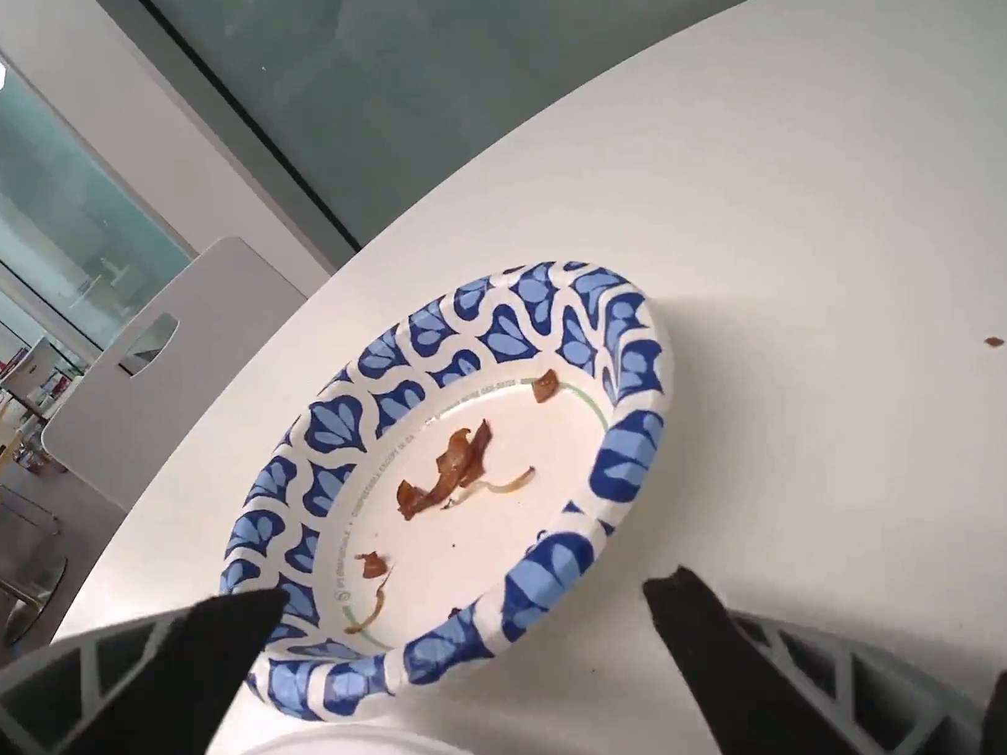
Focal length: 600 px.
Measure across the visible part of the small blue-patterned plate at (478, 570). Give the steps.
Real size ~ 16.6 cm
Edge pixels: (256, 692), (634, 285)
Size in the image = sqrt((634 - 256)**2 + (692 - 285)**2) = 555 px
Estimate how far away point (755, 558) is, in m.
0.15
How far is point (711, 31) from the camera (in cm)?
41.0
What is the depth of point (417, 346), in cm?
26.8
